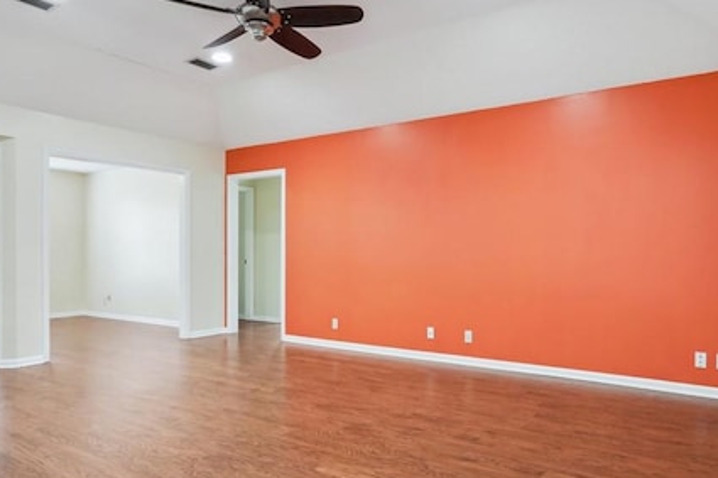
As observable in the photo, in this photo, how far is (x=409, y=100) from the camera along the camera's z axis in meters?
4.88

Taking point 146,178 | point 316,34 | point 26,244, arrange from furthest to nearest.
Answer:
point 146,178 → point 26,244 → point 316,34

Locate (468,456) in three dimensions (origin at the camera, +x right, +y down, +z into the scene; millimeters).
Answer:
(637, 1249, 2703)

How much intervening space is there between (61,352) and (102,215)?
3.56m

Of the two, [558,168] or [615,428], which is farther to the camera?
[558,168]

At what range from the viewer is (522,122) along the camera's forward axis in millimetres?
4478

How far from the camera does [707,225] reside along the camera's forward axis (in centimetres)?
362

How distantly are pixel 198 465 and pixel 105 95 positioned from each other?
412cm

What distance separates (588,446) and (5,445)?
3.52 m

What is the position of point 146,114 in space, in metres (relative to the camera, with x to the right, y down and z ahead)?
(-2.44, -1.45, 5.65)

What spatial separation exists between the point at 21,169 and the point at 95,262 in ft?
13.5

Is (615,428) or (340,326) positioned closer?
(615,428)

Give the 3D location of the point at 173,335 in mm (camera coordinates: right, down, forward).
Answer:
(-2569, 1343, 6818)

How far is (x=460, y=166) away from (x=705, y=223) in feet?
7.19

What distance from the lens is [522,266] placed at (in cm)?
448

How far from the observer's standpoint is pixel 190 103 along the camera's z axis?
5831 millimetres

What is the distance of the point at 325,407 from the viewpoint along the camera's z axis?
360 cm

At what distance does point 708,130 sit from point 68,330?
8224 mm

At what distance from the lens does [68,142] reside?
5355 millimetres

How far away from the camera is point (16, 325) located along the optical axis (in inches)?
197

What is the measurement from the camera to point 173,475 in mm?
2575

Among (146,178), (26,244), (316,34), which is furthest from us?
(146,178)

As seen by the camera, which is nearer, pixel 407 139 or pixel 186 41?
pixel 186 41
